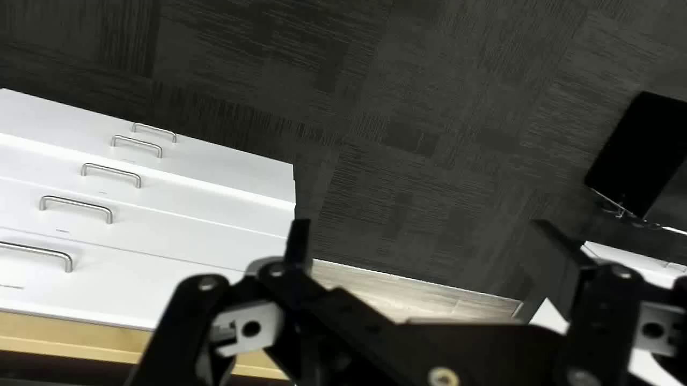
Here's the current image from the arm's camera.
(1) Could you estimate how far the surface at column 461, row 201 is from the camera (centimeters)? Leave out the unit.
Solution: 153.2
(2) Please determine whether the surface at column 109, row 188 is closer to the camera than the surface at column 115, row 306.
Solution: no
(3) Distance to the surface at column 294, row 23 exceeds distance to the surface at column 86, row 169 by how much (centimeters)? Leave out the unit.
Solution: 35.1
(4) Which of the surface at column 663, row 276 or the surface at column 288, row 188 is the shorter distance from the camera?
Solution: surface at column 288, row 188
